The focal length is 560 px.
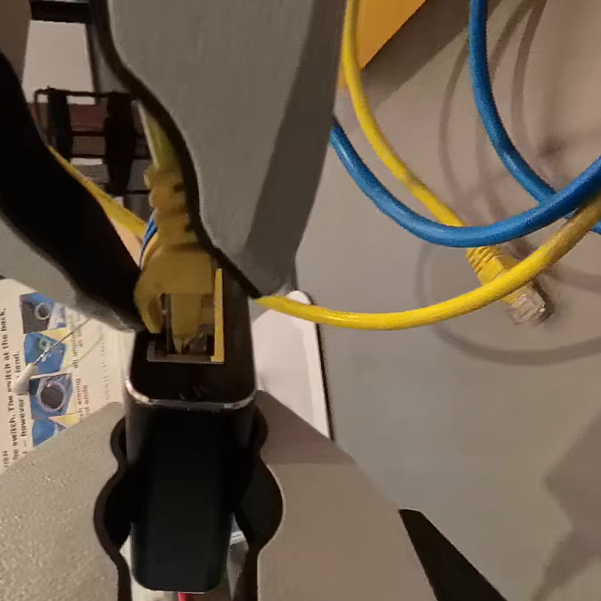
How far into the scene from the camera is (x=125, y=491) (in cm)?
9.5

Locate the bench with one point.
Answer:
(536, 464)

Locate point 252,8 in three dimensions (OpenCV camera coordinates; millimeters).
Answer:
(-6, -26, 62)

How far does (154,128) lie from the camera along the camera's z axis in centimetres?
8.4

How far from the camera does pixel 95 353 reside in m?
0.349

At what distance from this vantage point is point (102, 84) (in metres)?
5.059

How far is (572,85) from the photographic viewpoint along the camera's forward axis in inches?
10.34

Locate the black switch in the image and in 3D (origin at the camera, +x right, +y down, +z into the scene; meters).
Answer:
[182,494], at (-0.022, 0.036, 0.097)

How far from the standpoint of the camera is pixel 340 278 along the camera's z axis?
1.308 ft

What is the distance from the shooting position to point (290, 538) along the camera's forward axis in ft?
0.270

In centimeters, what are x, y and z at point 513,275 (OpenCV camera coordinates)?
(5.9, -0.3, 18.8)

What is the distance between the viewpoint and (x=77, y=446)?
9.8 cm
